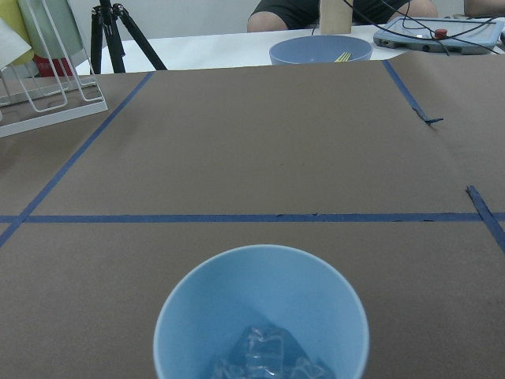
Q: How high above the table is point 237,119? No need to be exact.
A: Roughly 0.00 m.
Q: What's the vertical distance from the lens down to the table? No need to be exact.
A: Roughly 0.20 m.
